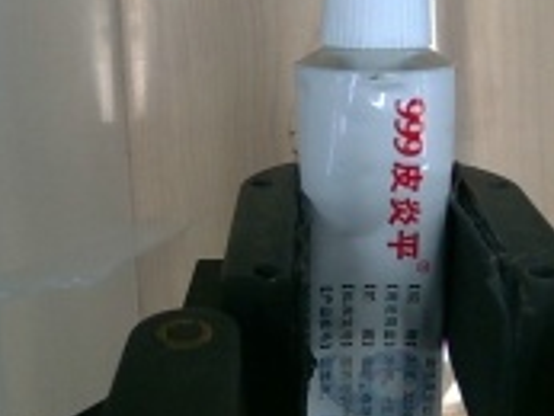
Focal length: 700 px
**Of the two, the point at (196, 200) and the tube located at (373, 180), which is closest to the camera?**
The tube located at (373, 180).

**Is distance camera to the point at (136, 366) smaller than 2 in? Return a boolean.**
False

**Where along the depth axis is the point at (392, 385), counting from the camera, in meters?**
0.095 m.

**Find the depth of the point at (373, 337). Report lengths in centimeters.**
9.5 cm.

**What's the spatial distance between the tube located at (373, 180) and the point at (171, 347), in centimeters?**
3.5 cm.

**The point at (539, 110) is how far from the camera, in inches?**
7.5 in.

